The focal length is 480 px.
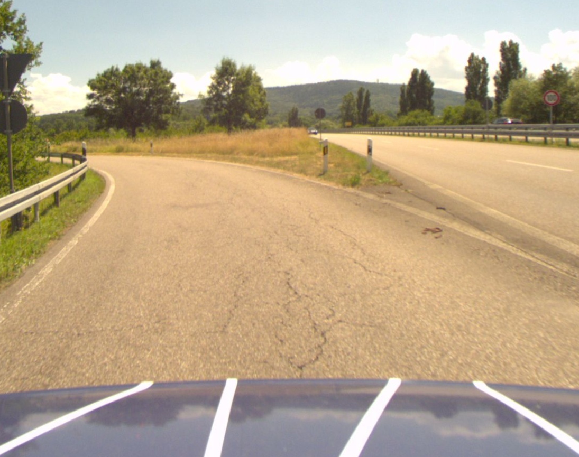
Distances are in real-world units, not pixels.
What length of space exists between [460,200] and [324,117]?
23.3m

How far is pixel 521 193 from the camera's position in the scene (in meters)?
10.4

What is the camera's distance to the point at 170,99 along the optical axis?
2117 inches

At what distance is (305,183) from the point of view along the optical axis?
536 inches

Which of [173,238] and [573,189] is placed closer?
[173,238]

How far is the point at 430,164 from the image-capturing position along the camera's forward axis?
17854mm

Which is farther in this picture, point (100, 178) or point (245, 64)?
point (245, 64)

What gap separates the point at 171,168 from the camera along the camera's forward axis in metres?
20.6

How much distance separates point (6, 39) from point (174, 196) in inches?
457

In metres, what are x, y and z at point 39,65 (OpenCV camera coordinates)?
(-9.36, -5.94, 16.14)

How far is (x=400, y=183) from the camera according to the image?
12.8 meters

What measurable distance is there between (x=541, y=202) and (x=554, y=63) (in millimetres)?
67009

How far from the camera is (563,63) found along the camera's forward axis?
64807mm

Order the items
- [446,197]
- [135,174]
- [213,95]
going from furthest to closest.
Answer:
[213,95] → [135,174] → [446,197]

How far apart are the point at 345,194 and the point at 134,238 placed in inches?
210

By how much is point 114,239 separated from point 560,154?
18.3 metres

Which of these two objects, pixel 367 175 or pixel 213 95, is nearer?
pixel 367 175

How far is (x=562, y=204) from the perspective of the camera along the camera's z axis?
9.25 m

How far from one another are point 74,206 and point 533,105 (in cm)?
6785

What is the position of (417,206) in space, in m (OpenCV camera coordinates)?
(2.29, -0.45, 9.37)

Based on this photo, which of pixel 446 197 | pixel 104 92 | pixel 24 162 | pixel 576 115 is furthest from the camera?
pixel 576 115

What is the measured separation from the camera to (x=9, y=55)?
15929 millimetres

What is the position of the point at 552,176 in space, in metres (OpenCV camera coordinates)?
(6.52, -1.42, 13.09)
